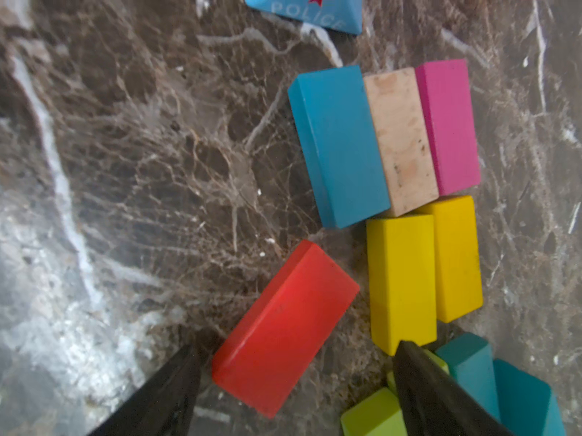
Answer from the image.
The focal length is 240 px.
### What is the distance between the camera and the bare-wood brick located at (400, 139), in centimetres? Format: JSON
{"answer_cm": 11.0}

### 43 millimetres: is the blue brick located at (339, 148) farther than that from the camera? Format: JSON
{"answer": true}

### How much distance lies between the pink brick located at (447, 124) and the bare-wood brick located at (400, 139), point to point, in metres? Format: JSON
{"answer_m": 0.030}

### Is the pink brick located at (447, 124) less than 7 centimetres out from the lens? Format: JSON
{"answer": false}

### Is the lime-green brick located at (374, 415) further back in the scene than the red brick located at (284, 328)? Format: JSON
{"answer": true}

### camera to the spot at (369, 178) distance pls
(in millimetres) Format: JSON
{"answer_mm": 105}

